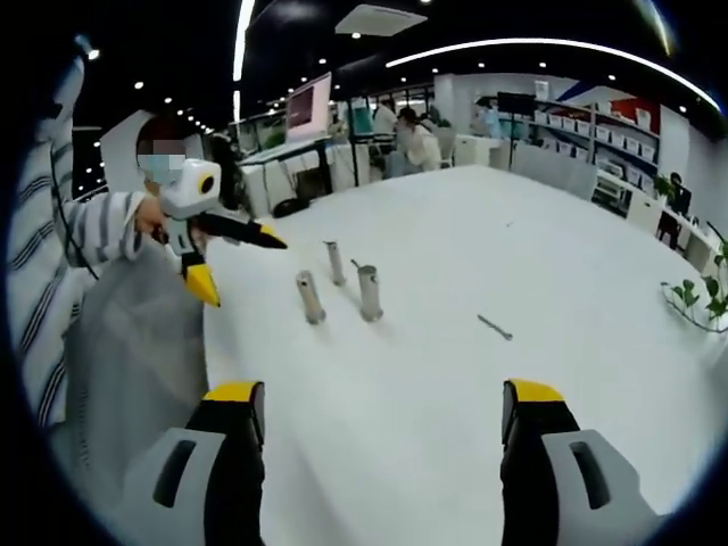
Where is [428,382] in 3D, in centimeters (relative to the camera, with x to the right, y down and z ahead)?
(4.9, 9.8, 20.7)

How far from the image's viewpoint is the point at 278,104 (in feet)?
13.290

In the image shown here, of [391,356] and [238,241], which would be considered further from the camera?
[238,241]

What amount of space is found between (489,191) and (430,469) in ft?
2.410

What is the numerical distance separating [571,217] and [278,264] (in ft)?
2.440

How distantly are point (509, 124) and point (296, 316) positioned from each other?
13.275 ft

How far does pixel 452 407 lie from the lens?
0.599ft

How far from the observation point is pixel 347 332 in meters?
0.266

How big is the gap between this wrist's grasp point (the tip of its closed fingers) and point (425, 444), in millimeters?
88

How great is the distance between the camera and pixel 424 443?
160 millimetres

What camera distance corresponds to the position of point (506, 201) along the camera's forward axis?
0.582 m

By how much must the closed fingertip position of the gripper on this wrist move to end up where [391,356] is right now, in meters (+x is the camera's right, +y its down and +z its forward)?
(0.012, 0.018, 0.110)

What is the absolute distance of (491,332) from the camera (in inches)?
9.64

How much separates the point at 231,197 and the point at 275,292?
11.902 ft

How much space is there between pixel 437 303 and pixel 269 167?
1908mm

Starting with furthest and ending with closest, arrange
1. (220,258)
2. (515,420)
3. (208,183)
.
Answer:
(220,258) > (208,183) > (515,420)

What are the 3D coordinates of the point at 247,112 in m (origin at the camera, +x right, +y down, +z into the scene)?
(-2.819, -3.651, 3.821)

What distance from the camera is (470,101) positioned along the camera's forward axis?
3985mm

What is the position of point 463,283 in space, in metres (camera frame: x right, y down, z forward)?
(0.121, 0.008, 0.318)

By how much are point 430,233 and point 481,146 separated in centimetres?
322.8

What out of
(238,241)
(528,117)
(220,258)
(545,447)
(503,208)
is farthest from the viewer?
(528,117)

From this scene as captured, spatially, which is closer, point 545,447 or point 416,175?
point 545,447

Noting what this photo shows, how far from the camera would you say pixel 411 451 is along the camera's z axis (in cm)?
15.5

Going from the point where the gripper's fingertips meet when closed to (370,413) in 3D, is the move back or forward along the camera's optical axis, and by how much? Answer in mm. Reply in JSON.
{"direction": "forward", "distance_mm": 62}

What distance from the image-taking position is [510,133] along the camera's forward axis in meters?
2.754

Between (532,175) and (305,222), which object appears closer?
(305,222)

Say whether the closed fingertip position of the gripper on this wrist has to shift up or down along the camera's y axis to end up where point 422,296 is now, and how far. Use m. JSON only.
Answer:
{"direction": "up", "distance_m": 0.038}
